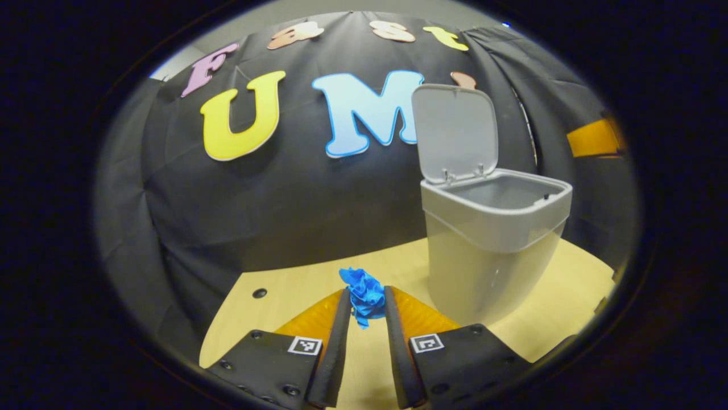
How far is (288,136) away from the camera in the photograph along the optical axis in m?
0.469

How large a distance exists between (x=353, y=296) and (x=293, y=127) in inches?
20.95

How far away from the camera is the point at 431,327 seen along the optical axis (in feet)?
0.238

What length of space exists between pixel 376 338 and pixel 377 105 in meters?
0.668

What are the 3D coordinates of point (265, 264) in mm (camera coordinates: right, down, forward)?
(-366, 227, 574)

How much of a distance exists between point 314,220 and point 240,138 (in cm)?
38.5

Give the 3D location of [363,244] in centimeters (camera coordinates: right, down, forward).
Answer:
(-0.4, 12.9, 60.2)

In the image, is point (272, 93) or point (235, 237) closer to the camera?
point (272, 93)

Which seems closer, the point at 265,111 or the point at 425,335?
the point at 425,335

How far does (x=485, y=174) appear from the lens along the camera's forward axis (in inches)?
13.02

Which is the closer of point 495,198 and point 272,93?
point 495,198

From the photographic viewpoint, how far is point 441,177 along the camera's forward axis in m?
0.322

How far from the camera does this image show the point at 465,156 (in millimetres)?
316

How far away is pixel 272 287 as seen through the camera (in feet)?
1.564

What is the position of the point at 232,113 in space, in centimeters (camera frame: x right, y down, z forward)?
(-44.3, -36.8, 40.6)

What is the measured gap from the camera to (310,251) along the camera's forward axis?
22.94 inches

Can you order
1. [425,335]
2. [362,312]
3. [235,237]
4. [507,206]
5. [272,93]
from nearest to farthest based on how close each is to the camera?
[425,335], [362,312], [507,206], [272,93], [235,237]

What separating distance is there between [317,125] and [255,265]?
596 millimetres

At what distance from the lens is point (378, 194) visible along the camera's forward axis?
0.564 meters

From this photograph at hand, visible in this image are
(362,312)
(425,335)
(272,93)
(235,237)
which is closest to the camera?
(425,335)

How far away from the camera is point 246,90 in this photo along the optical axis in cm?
38.7

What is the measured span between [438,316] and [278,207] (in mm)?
545

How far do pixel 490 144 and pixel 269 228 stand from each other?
0.672 metres
